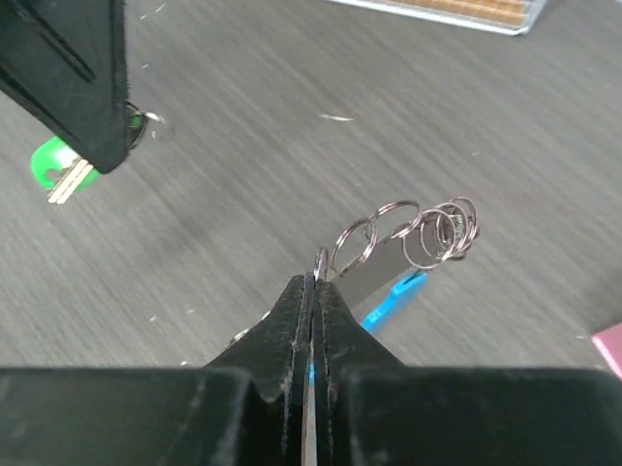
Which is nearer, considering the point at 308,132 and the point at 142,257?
the point at 142,257

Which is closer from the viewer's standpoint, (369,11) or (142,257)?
(142,257)

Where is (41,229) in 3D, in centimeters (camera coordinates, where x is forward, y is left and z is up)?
(32.3, 17.9, 0.2)

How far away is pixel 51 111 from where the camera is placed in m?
0.175

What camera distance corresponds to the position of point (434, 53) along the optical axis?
41.9 cm

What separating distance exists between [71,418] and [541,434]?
0.103 ft

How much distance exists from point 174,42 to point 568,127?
1.095ft

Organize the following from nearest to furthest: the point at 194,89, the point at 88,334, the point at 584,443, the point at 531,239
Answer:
the point at 584,443 < the point at 88,334 < the point at 531,239 < the point at 194,89

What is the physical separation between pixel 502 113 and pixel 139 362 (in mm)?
334

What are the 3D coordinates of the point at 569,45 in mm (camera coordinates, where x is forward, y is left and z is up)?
(439, -239, 174)

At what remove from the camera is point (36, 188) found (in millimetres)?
335

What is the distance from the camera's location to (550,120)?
1.305 ft

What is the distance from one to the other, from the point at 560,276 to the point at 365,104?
7.70 inches

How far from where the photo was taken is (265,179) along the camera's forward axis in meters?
0.352

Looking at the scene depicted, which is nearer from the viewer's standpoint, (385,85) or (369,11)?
(385,85)

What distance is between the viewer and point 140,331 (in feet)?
0.981

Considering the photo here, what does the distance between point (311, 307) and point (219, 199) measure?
23.8 cm

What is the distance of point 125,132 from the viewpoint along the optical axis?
190mm

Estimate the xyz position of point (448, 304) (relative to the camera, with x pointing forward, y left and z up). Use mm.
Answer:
(321, -92, -48)

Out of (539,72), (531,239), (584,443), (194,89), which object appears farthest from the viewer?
(539,72)

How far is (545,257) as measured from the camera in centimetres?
34.2

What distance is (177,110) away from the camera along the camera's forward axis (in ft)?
1.221

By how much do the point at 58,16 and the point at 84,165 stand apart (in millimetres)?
56
